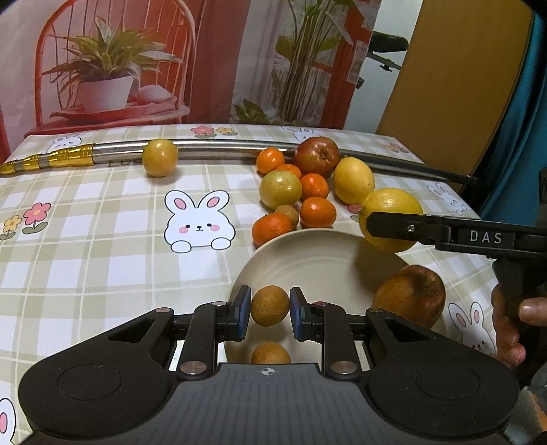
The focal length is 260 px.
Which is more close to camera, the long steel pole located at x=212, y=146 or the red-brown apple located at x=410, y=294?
The red-brown apple
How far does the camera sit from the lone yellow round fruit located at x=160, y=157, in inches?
About 10.5 in
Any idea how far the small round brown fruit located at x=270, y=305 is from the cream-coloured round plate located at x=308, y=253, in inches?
About 3.7 in
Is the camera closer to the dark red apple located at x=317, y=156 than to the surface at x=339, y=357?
No
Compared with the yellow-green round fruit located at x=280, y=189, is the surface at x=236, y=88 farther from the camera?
Yes
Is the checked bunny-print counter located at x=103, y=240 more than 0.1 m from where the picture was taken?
Yes
